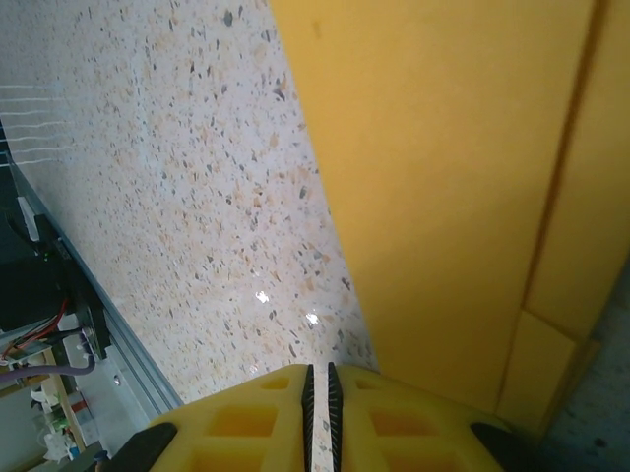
Prompt: What's the camera's distance to the spot at 372,194? In meters, please.
Response: 0.069 m.

Prompt: Farther one, the spot at 346,262 or the spot at 145,139?
Response: The spot at 145,139.

Prompt: Can you tell how far the spot at 205,23 is from the camera? In meters, please.
Response: 0.097 m.

Prompt: I'd like to know which is nearer the camera: the spot at 572,431 or the spot at 285,85.
Response: The spot at 572,431.

Prompt: How long would a straight line from the spot at 145,139 to the spot at 346,262 be? In meters, please.
Response: 0.108 m.

Prompt: distance camera the spot at 183,279
In meters, please.
Response: 0.159 m.

Prompt: Between the spot at 205,23 and the spot at 572,431, how far is it? In meters, please.
Response: 0.114 m.

